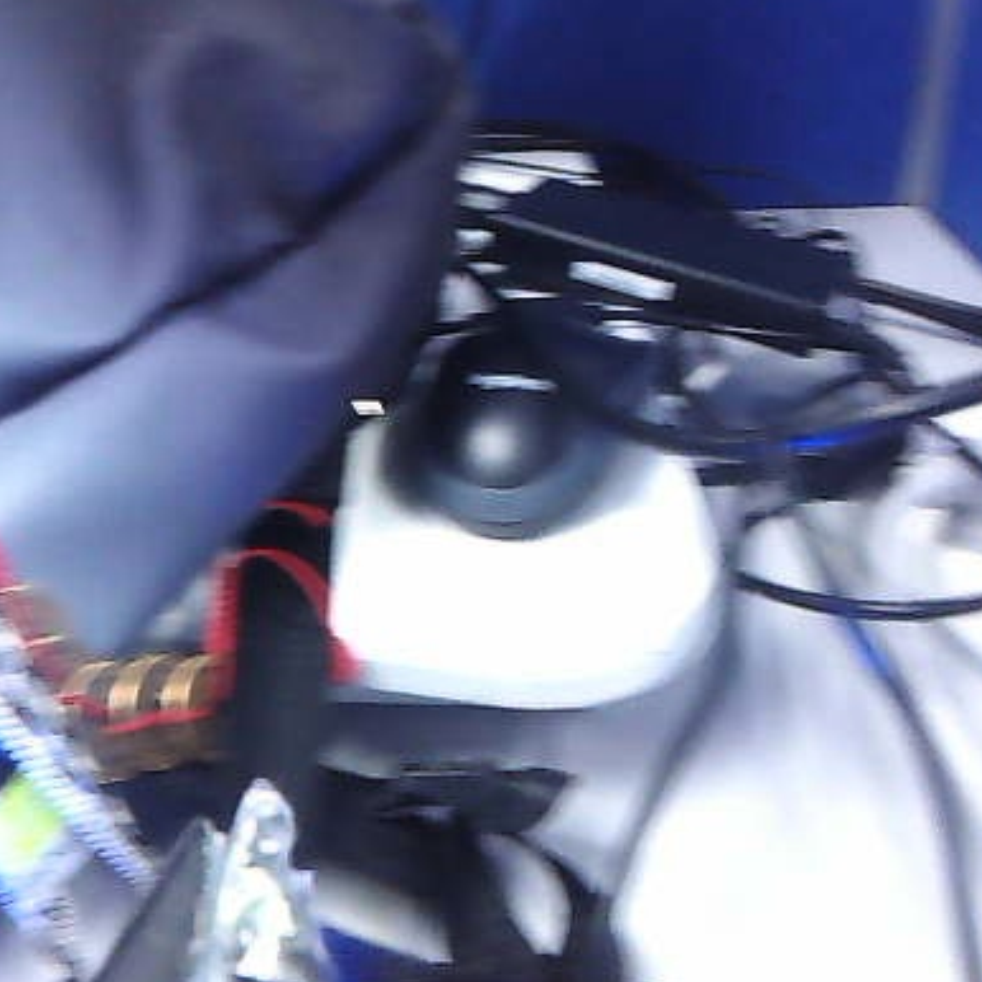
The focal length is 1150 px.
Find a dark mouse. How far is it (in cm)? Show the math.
Position in the image: (489, 449)
Edges: (422, 389), (573, 511)
Span in the image = √((573 − 422)² + (511 − 389)²) = 194 px
Physical span ≈ 5.4 cm
Distance = focal length × physical span / span in the image = 1150 × 5.4 / 194 = 32.0 cm
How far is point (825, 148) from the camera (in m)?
0.69
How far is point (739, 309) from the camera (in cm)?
41.0
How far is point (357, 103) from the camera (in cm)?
29.7
